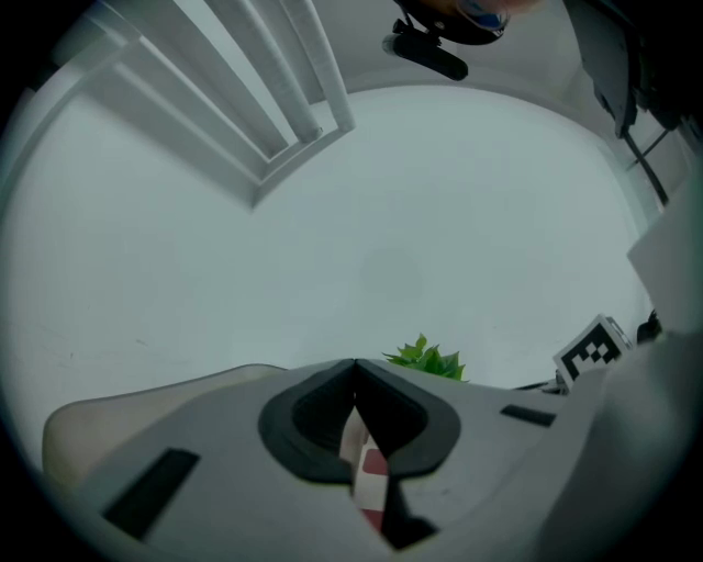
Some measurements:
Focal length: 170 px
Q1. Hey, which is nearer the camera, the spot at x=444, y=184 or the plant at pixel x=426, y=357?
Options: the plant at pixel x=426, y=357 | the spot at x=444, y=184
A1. the plant at pixel x=426, y=357

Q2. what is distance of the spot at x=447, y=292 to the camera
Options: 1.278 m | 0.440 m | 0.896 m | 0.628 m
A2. 0.440 m

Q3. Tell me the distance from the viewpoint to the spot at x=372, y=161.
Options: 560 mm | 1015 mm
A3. 560 mm

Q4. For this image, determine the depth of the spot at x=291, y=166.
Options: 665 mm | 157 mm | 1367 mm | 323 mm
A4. 665 mm

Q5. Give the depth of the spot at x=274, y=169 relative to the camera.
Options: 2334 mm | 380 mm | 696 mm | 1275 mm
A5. 696 mm

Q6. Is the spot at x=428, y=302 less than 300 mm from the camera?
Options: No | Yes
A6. No

